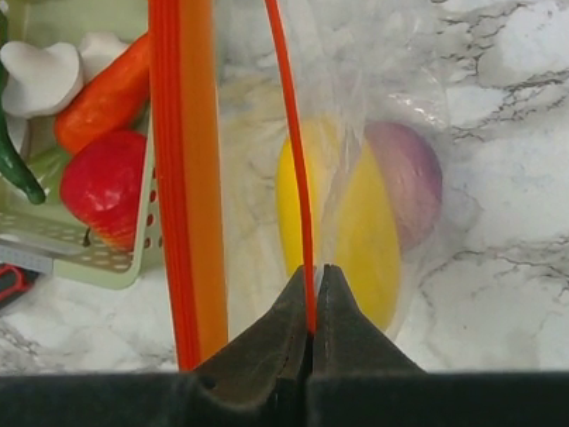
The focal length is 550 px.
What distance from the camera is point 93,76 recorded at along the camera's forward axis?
0.397 metres

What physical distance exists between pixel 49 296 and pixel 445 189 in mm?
335

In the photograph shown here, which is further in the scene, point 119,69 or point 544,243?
point 119,69

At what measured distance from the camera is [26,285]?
1.546ft

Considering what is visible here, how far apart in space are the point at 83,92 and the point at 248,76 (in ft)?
0.370

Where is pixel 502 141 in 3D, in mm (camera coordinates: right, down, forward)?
(134, -44, 329)

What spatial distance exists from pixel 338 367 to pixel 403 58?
306 mm

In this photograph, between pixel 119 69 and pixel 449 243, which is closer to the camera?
pixel 449 243

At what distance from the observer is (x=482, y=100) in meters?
0.333

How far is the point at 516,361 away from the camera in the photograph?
1.087 ft

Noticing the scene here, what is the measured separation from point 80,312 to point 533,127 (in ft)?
1.214

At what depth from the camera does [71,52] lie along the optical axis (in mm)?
394

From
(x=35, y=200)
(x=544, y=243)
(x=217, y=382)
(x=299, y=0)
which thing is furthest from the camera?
(x=35, y=200)

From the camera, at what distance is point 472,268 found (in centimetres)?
34.0

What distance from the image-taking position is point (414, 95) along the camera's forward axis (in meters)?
0.350

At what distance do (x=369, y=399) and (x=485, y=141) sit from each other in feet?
1.078

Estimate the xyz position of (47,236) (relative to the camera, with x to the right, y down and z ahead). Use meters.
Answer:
(-0.170, 0.016, 0.418)

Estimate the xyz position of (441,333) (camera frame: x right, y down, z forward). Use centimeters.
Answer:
(10.1, 7.7, 34.9)

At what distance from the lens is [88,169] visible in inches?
14.27

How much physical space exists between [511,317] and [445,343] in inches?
1.78

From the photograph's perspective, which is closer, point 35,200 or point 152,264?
point 152,264

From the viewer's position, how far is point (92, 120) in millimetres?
391

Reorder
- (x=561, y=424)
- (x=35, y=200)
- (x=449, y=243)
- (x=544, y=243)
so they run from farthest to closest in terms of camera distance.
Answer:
1. (x=35, y=200)
2. (x=449, y=243)
3. (x=544, y=243)
4. (x=561, y=424)
